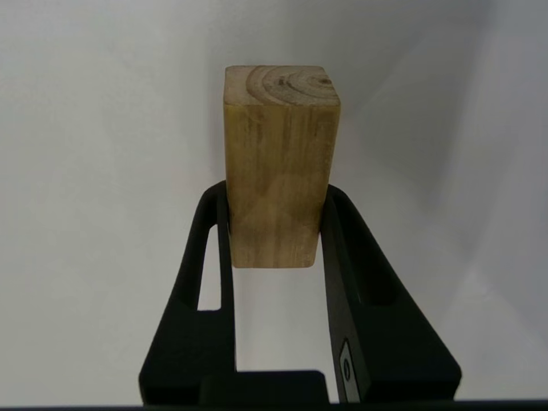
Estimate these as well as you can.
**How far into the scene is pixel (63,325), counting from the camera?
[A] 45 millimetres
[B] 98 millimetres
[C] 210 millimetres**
[C] 210 millimetres

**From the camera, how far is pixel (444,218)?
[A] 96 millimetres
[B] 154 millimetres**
[B] 154 millimetres

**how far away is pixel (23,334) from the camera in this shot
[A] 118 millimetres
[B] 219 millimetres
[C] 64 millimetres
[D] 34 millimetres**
[B] 219 millimetres

